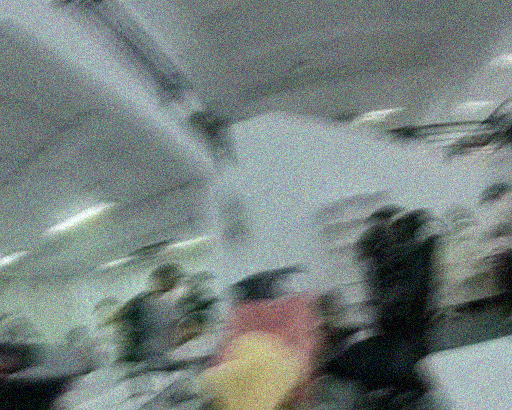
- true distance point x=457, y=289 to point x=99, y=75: 15.5 ft
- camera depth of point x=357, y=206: 11.2 ft
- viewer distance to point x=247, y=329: 5.2 ft
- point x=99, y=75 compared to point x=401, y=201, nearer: Point x=99, y=75
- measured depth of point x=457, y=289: 9.4 ft
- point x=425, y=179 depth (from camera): 11.3 ft
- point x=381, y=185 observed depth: 11.6 ft
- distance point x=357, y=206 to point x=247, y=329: 8.3 ft
